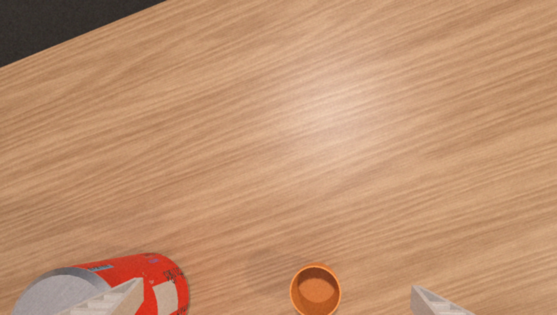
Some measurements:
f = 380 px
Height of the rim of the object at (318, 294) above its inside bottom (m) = 0.040
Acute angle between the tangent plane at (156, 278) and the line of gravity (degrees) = 0
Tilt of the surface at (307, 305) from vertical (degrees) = 3
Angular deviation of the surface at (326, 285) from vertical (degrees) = 90
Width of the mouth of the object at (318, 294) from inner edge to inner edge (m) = 0.034
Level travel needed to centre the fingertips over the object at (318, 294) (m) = 0.026
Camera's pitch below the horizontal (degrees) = 78
